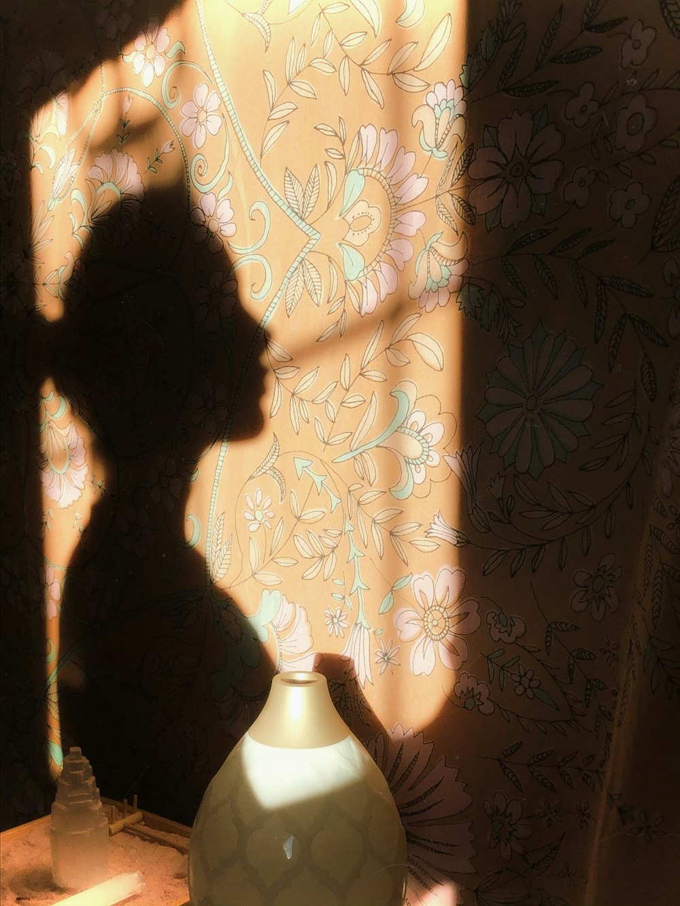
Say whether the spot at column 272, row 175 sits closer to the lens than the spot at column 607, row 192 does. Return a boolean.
False
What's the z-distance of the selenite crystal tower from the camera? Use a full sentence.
Measured from the camera, the selenite crystal tower is 35.0 inches away.
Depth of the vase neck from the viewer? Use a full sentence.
The vase neck has a depth from the camera of 31.6 inches.
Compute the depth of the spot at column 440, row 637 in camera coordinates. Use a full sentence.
The spot at column 440, row 637 has a depth from the camera of 33.6 inches.
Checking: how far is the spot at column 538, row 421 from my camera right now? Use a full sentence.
The camera is separated from the spot at column 538, row 421 by 31.9 inches.
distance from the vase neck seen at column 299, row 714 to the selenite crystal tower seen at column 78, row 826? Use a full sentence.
The distance from the vase neck seen at column 299, row 714 to the selenite crystal tower seen at column 78, row 826 is 8.0 inches.
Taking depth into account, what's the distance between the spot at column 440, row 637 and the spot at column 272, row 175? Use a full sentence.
The 3D distance between the spot at column 440, row 637 and the spot at column 272, row 175 comes to 13.7 inches.
